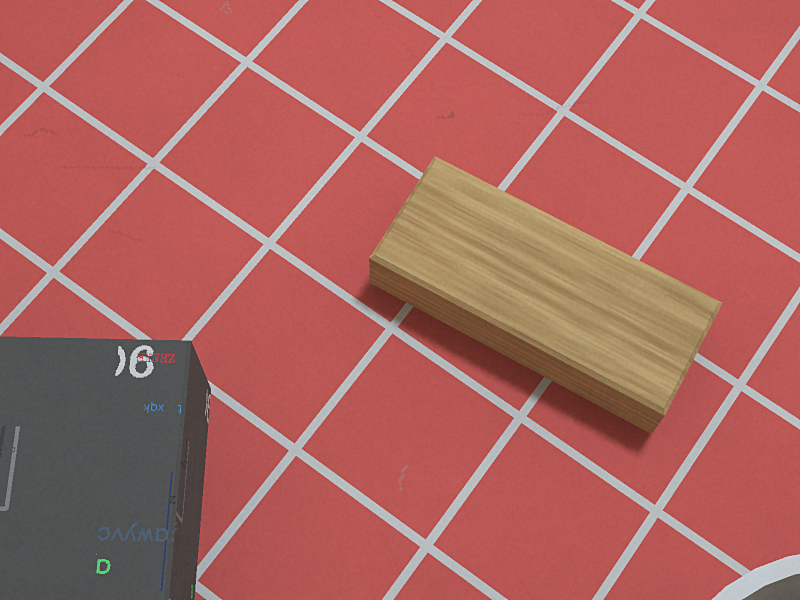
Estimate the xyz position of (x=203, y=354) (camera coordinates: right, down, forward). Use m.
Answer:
(-0.051, 0.014, 0.323)

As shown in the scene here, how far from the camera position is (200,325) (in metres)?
0.326

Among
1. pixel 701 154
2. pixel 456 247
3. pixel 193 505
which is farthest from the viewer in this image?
pixel 701 154

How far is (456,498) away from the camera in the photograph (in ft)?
1.015

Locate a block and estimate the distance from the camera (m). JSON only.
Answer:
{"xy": [543, 293], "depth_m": 0.311}

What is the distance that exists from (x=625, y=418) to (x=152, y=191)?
0.141 metres

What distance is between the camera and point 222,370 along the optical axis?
0.321 meters

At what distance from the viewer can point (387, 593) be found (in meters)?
0.301

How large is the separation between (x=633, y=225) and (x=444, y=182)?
5.6 cm

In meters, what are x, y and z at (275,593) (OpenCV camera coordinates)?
(-0.030, 0.071, 0.300)

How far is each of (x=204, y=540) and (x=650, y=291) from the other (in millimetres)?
126

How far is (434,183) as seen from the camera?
0.322 metres

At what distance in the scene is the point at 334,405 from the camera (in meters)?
0.318

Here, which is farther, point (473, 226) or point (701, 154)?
point (701, 154)

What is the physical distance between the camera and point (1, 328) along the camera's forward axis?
0.325 m

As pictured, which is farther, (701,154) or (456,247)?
(701,154)

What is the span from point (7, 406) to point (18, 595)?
42mm

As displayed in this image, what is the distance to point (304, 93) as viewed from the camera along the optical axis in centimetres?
35.3
